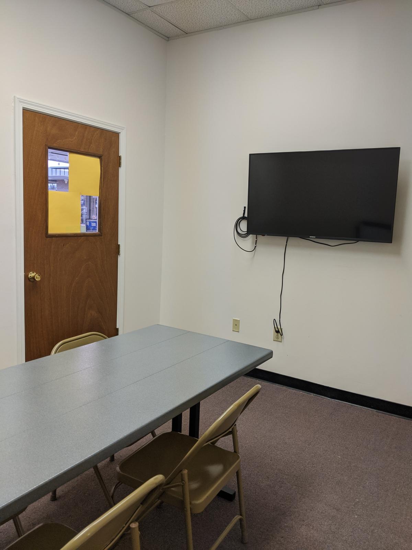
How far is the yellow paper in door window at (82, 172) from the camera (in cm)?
345.7
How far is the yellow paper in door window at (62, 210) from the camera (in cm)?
333.4
